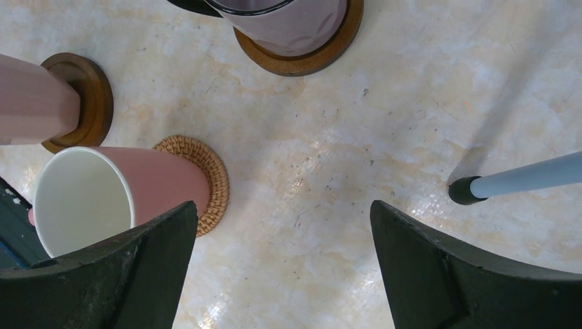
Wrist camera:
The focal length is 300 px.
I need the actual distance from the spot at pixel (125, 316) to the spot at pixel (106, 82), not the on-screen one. Approx. 29.3 centimetres
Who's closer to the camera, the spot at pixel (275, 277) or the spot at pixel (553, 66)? The spot at pixel (553, 66)
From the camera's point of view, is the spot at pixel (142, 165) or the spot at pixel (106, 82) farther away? The spot at pixel (106, 82)
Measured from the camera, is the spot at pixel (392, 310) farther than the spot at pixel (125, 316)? Yes
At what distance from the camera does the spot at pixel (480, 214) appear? Approx. 21.9 centimetres
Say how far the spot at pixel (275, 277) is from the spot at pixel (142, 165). Approx. 15.0 centimetres
